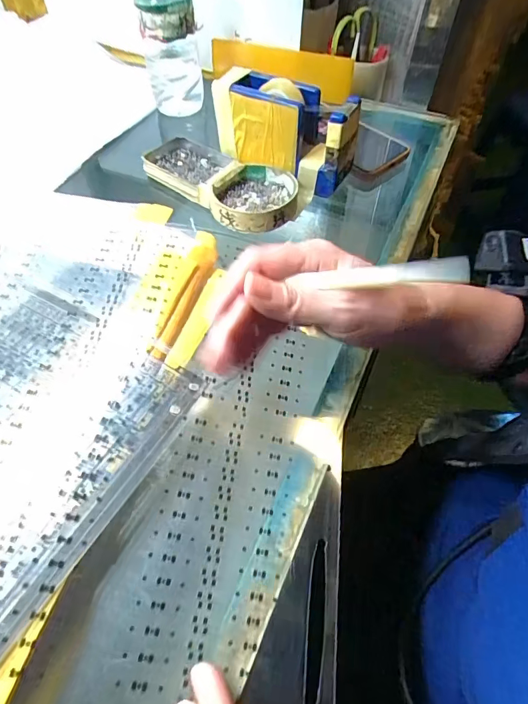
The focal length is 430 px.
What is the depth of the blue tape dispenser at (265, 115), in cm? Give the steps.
Endpoints: (213, 105), (317, 131)
Actual span: about 10.5 cm
Span in the image = sqrt((317 - 213)^2 + (131 - 105)^2) = 107 px
Distance from the camera = focal length * actual span / span in the image = 430 * 10.5 / 107 = 42.2 cm
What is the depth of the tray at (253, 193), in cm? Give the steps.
Endpoints: (208, 198), (297, 198)
Actual span: about 8.5 cm
Span in the image = 297 - 208 = 89 px
Distance from the camera = focal length * actual span / span in the image = 430 * 8.5 / 89 = 41.1 cm
